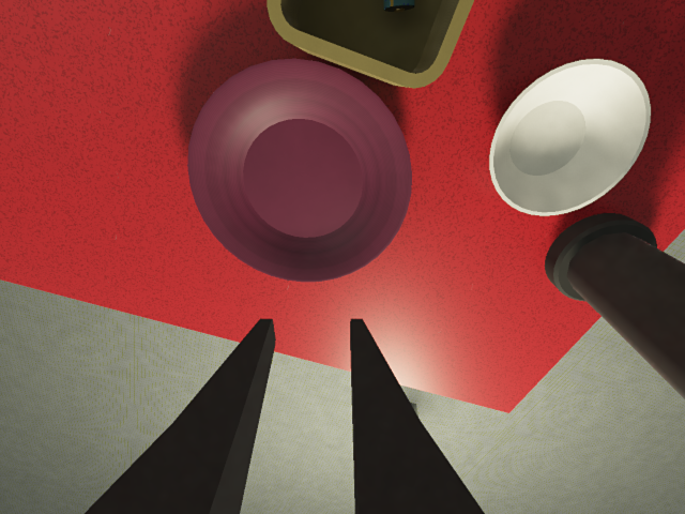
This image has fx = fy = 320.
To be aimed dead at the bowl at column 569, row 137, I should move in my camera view up.
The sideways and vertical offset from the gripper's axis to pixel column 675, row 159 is 296 mm to the right and 9 mm up.
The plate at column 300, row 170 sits 208 mm from the gripper's fingertips.
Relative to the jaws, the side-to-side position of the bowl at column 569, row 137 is 199 mm to the right.
